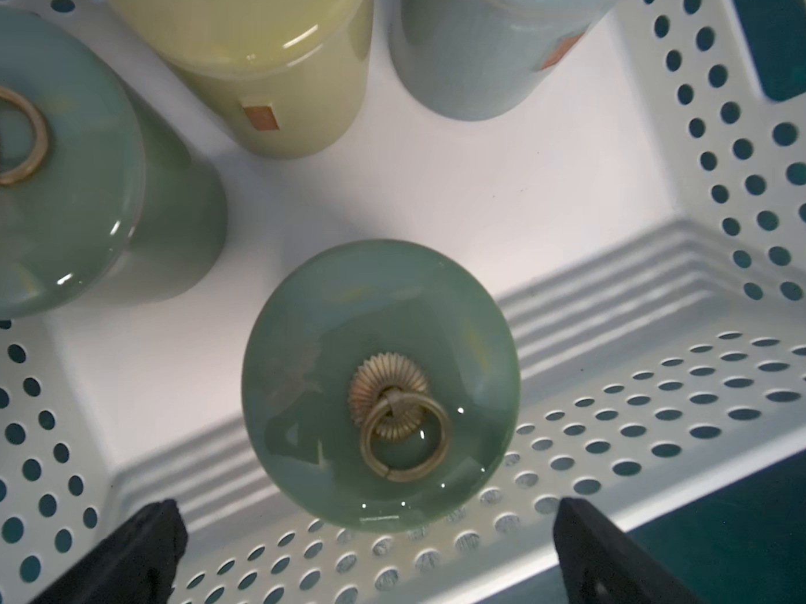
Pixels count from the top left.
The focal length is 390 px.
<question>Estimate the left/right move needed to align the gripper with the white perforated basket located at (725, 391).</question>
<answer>Right: 13.5 centimetres.</answer>
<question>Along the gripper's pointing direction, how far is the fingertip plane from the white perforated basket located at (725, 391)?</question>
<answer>5.3 centimetres.</answer>
